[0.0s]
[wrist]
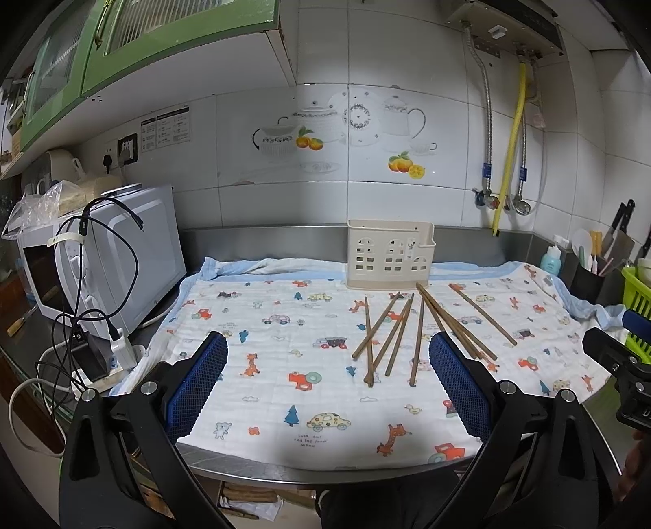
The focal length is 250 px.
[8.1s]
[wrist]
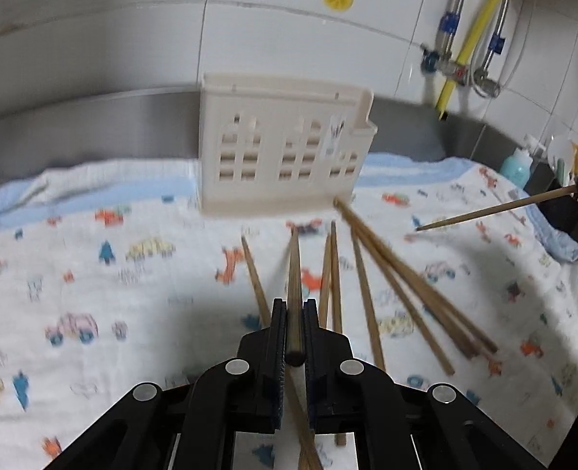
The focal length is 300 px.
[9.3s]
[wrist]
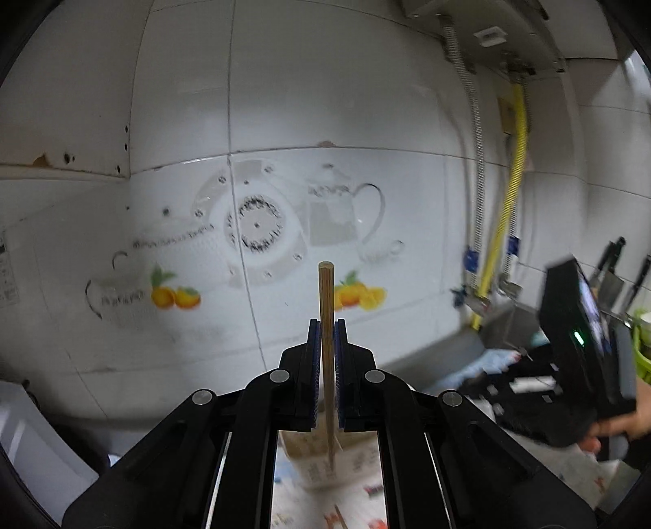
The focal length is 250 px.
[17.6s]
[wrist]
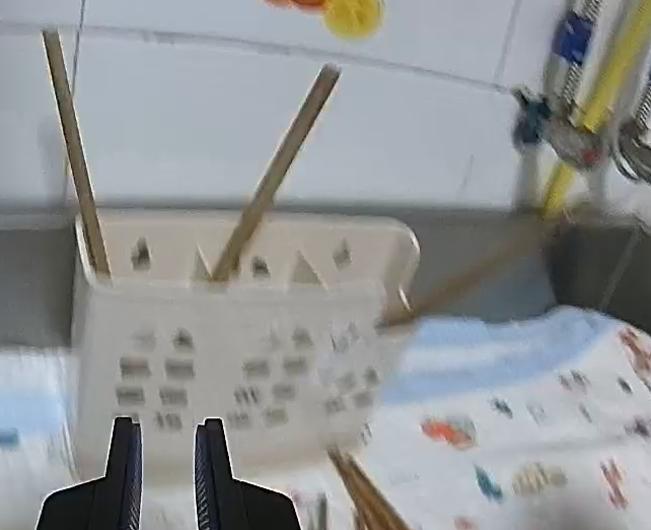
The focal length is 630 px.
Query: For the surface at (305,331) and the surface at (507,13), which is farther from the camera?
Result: The surface at (507,13)
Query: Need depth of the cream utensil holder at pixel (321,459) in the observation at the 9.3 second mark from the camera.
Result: 9.2 inches
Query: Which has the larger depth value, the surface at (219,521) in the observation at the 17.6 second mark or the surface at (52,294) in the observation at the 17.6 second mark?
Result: The surface at (52,294) in the observation at the 17.6 second mark
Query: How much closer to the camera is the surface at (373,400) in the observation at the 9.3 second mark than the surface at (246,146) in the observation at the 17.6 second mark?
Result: 13.5 inches
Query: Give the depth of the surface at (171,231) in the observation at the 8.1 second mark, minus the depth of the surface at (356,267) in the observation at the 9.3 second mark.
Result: -2.2 inches
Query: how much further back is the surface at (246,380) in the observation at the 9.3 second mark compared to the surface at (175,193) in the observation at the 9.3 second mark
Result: 3.7 inches
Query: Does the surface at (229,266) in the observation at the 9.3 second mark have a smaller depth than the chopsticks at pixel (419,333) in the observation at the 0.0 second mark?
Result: Yes
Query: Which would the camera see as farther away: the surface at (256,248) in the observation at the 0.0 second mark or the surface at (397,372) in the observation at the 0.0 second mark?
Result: The surface at (256,248) in the observation at the 0.0 second mark
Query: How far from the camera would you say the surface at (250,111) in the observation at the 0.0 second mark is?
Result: 20.0 inches
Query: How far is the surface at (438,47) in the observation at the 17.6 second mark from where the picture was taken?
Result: 17.6 inches
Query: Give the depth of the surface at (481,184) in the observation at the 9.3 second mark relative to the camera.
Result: 13.7 inches
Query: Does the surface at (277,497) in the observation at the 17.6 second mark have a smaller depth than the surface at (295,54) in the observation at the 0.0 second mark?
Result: Yes
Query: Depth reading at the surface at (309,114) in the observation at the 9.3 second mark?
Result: 10.5 inches
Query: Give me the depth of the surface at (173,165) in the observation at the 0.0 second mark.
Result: 21.5 inches
